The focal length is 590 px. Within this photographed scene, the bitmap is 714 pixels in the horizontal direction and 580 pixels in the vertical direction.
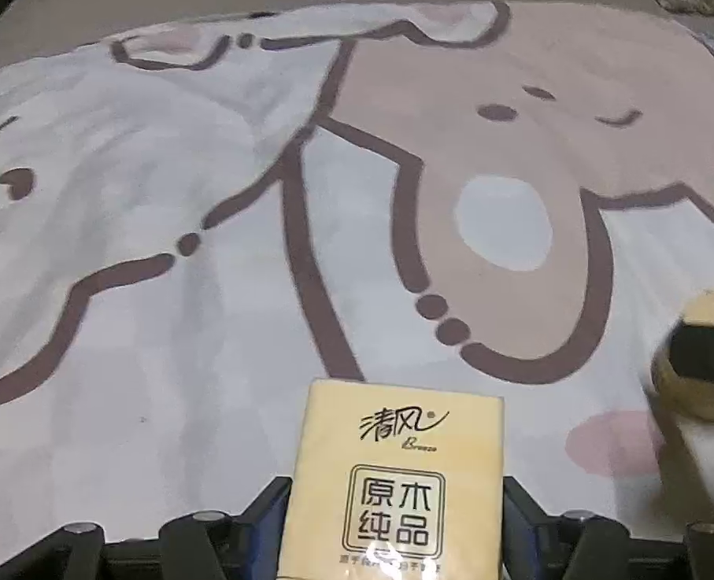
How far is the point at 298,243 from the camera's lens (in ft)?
0.814

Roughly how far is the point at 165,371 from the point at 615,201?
221mm

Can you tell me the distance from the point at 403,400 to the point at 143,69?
32.8 cm

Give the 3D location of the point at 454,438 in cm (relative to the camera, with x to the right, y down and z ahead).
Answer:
(2.3, 3.6, 13.7)

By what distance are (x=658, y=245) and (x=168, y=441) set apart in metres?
0.225

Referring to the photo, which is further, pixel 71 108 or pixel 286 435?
pixel 71 108

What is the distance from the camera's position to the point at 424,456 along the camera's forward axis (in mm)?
133

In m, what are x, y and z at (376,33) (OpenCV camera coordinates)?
(0.012, -0.185, 0.393)

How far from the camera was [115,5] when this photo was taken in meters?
0.511

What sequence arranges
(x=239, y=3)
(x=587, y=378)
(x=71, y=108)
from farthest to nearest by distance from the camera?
(x=239, y=3) → (x=71, y=108) → (x=587, y=378)

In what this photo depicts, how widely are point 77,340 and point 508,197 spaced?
199mm

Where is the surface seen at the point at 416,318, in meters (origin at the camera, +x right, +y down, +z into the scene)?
(0.022, 0.011, 0.219)

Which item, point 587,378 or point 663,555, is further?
point 587,378

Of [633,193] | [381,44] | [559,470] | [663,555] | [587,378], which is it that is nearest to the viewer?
[663,555]

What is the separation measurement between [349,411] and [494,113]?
237 mm

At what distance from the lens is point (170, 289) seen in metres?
0.232

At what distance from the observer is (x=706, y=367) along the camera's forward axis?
0.163 metres

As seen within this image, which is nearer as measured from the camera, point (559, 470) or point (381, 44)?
point (559, 470)

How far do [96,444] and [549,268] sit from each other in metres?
0.189

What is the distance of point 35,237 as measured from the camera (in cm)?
25.7

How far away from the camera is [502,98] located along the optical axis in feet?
1.103

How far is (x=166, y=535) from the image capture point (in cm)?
9.2

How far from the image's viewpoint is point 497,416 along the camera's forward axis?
14.1 centimetres
